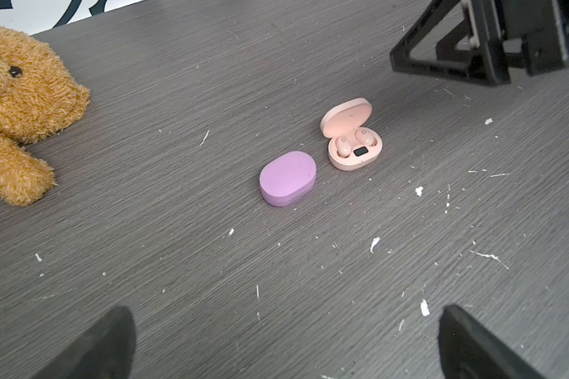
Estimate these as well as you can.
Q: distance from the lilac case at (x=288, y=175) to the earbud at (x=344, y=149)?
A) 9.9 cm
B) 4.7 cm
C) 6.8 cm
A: C
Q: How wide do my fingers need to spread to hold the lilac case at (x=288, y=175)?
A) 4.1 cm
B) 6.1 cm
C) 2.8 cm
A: B
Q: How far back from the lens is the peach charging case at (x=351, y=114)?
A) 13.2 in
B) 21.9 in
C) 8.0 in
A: A
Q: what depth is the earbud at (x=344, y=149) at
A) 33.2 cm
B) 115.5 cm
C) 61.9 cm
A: A
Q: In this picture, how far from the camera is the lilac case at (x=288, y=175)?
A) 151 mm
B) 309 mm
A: B
